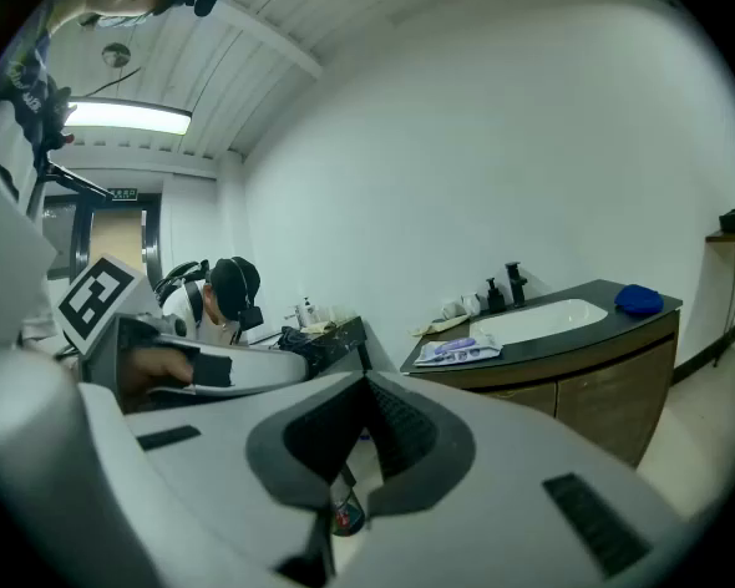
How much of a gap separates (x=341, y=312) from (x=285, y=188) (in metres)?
1.070

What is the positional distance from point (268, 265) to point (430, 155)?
1.484 meters

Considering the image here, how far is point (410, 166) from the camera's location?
81.1 centimetres

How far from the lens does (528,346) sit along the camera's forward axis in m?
0.372

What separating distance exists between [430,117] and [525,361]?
1.101 metres

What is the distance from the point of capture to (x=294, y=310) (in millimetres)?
1301

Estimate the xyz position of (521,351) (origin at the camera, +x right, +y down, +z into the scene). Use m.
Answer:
(0.366, 0.143, 0.370)

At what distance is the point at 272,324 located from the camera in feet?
5.398

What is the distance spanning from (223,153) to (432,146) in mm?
2279

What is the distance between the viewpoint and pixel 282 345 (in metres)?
0.807

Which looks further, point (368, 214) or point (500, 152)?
point (368, 214)

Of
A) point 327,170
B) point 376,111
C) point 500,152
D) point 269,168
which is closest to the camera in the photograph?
point 500,152

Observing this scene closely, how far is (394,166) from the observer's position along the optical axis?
85.1 centimetres

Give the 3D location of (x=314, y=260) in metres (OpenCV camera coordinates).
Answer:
(-0.360, -0.223, 1.233)

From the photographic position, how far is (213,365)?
0.284 feet

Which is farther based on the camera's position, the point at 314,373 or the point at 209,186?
the point at 209,186

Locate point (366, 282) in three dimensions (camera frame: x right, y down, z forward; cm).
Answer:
(-0.4, -6.7, 105.4)

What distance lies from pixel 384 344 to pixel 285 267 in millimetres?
959

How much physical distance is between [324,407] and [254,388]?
54mm

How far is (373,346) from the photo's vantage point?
3.645 ft

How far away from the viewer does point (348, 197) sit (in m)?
1.021

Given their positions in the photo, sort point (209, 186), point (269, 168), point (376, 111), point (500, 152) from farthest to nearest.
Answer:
point (209, 186)
point (269, 168)
point (376, 111)
point (500, 152)
